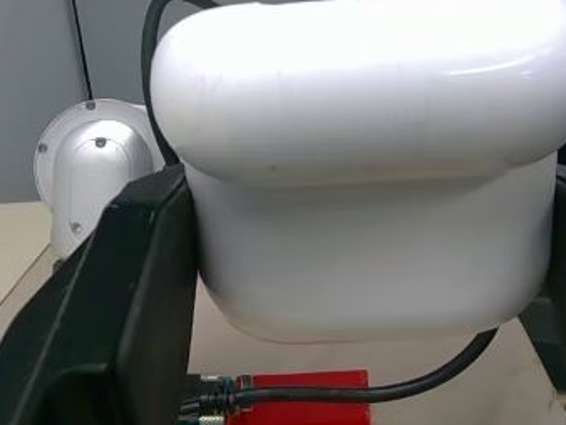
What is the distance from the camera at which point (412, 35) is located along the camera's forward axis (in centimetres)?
7.1

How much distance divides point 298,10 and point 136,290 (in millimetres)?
36

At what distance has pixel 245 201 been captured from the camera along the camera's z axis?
0.086 m

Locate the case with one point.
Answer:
(372,166)

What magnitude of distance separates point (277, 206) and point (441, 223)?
0.83 inches

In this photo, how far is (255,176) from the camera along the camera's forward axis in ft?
0.253

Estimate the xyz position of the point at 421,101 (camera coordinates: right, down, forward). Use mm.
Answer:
(15, -12, 69)

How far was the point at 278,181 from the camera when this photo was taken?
3.09 inches

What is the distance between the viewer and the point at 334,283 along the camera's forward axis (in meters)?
0.091

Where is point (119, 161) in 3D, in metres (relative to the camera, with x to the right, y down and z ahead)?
(-0.073, -0.023, 0.299)

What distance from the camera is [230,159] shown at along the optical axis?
0.075 metres

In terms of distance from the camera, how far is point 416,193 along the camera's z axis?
8.3 cm

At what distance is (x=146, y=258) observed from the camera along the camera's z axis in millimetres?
73

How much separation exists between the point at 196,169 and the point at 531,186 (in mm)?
42
